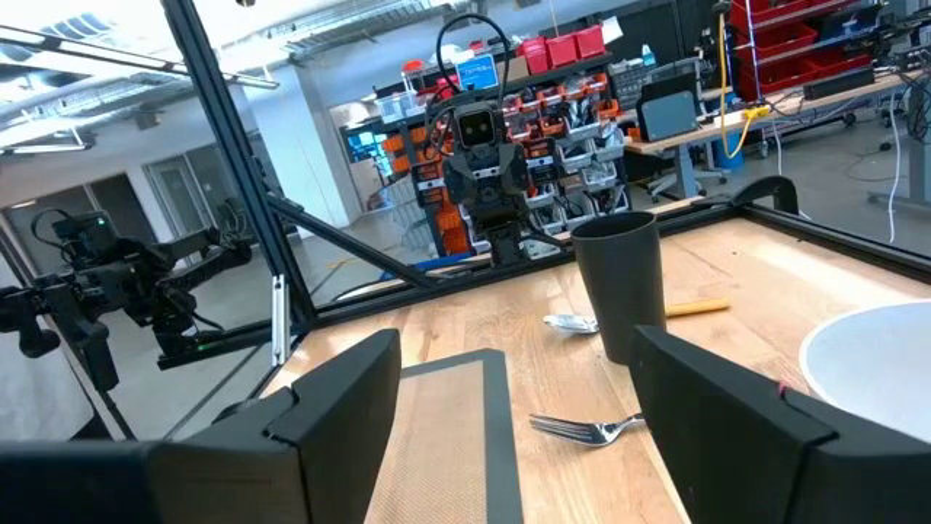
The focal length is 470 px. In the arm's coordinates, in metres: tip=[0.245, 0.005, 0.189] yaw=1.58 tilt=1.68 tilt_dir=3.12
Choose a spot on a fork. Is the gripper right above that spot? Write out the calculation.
Fork: at (597, 435)
Where the gripper would land: below the image
Offset right in the image: about 0.037 m
Offset up in the image: about 0.215 m
Image right, in the arm's axes = (cos(yaw), sin(yaw)) = (cos(1.58), sin(1.58)) = (-0.009, 1.000)
Image up, in the arm's axes = (-sin(yaw), cos(yaw)) = (-1.000, -0.009)
Move = offset right * image right + offset up * image up = 0.037 * (-0.009, 1.000) + 0.215 * (-1.000, -0.009) = (-0.215, 0.035) m
New position = tip + move = (0.245, 0.005) + (-0.215, 0.035) = (0.030, 0.040) m
Length of the move = sqrt((-0.215)^2 + 0.035^2) = 0.218 m
Lined up (within 0.02 m)? 0.218 >= 0.02, so no
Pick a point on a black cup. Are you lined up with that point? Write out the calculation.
Black cup: at (616, 240)
Where the gripper would land: below the image
Offset right in the image: about 0.100 m
Offset up in the image: about 0.286 m
Image right, in the arm's axes = (cos(yaw), sin(yaw)) = (cos(1.58), sin(1.58)) = (-0.009, 1.000)
Image up, in the arm's axes = (-sin(yaw), cos(yaw)) = (-1.000, -0.009)
Move = offset right * image right + offset up * image up = 0.100 * (-0.009, 1.000) + 0.286 * (-1.000, -0.009) = (-0.287, 0.097) m
New position = tip + move = (0.245, 0.005) + (-0.287, 0.097) = (-0.042, 0.102) m
Length of the move = sqrt((-0.287)^2 + 0.097^2) = 0.303 m
Lined up (within 0.02 m)? 0.303 >= 0.02, so no
